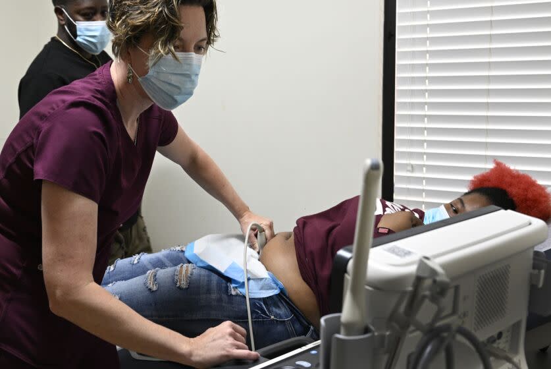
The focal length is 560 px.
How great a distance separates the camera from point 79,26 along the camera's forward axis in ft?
7.22

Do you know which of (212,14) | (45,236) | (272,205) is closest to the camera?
(45,236)

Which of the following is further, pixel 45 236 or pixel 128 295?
pixel 128 295

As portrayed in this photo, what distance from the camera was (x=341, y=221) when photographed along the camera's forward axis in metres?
1.65

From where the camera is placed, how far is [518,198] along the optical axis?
1719mm

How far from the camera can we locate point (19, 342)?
1.27 meters

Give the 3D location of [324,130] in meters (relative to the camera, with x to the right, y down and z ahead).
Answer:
(0.21, -0.23, 2.37)

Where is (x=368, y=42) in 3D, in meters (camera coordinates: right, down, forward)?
(0.37, -0.56, 2.22)

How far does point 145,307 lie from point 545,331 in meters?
1.00

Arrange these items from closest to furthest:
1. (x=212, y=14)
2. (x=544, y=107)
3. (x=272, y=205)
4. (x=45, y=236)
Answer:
(x=45, y=236)
(x=212, y=14)
(x=544, y=107)
(x=272, y=205)

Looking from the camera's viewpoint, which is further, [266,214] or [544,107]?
[266,214]

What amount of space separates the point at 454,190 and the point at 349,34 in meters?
0.74

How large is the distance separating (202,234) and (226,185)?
3.01 ft

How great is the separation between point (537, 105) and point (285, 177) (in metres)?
1.04

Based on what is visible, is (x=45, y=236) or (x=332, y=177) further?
(x=332, y=177)

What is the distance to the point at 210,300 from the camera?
1.54m

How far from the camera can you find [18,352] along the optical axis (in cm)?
127

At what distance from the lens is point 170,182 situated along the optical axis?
2801 mm

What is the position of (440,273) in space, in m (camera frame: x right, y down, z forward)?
(0.21, 0.12, 0.73)

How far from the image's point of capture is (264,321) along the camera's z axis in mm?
1499

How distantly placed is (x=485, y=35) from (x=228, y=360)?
1.57m

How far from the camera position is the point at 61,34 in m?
2.26

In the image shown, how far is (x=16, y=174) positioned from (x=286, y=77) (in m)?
1.42
